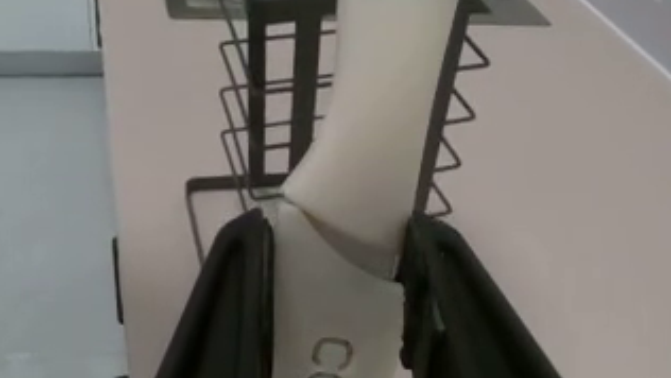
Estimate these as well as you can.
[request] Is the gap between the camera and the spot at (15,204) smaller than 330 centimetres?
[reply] yes
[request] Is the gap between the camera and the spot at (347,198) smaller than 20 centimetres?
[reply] yes
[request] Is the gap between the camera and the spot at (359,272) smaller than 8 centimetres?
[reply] no
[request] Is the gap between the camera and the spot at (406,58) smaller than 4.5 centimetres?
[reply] no
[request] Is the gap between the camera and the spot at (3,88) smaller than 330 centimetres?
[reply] yes
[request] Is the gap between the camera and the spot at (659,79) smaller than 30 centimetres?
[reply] no
